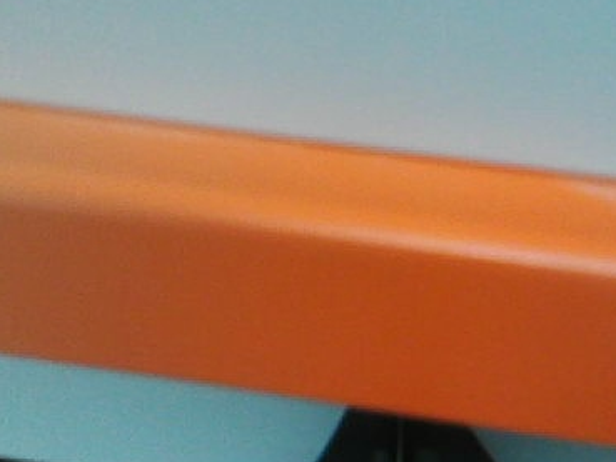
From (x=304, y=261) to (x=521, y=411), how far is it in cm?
2.5

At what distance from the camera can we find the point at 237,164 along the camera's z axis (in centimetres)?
8.9

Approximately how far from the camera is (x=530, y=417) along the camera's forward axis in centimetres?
7.7

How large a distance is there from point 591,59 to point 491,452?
95 millimetres

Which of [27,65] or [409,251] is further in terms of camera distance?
[27,65]

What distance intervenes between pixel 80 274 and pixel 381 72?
1.47 inches

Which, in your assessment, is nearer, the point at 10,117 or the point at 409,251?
the point at 409,251

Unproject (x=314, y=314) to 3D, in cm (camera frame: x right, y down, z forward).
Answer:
(0.1, 0.8, 8.0)

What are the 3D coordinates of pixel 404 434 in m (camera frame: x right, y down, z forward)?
(0.012, 0.026, 0.104)

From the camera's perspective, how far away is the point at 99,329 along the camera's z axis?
86 mm

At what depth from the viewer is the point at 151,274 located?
0.083m

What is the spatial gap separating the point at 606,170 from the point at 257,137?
3.8 cm

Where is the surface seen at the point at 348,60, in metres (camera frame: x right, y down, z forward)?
(0.004, -0.018, 0.086)

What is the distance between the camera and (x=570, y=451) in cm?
11.5

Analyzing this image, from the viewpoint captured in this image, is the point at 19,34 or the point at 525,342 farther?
the point at 19,34

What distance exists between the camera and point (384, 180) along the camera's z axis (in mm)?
86

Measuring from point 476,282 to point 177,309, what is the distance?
0.030m

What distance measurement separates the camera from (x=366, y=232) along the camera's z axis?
3.05 inches

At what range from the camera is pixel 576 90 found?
8.1cm

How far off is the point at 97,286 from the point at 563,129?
0.050m

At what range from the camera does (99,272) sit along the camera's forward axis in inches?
3.41
